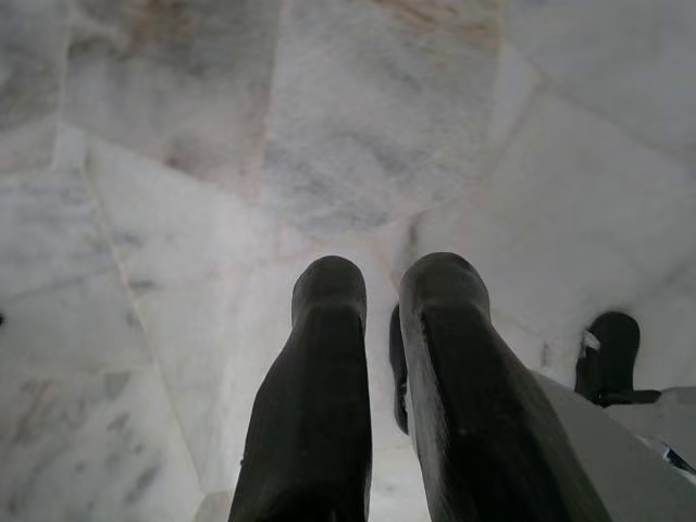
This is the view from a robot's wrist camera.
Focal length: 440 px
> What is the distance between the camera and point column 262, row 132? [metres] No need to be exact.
About 0.62m.
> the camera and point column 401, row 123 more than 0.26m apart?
yep
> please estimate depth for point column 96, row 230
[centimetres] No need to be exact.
It's about 64cm away.
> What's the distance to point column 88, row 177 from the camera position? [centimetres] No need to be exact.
About 64cm from the camera.
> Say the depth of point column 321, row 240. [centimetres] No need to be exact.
Roughly 62cm.
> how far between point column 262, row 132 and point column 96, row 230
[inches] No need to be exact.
Around 11in.
